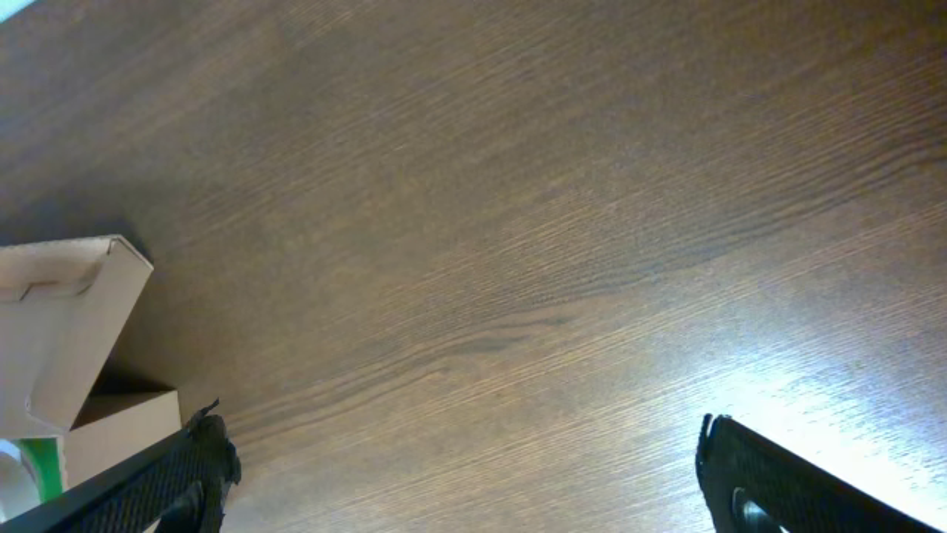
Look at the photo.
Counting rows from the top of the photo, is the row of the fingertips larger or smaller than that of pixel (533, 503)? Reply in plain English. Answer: The row number is smaller for the fingertips.
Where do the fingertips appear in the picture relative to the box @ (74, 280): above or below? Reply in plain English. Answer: The fingertips appear below the box @ (74, 280) in the picture.
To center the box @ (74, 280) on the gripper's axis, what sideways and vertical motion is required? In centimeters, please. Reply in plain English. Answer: To line the gripper up with the box @ (74, 280) in its own frame, it should move 32.1 centimeters left and 10.0 centimeters down.
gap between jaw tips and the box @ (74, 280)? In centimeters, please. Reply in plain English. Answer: The straight-line distance between the gripper tips and the box is 43.2 centimeters.
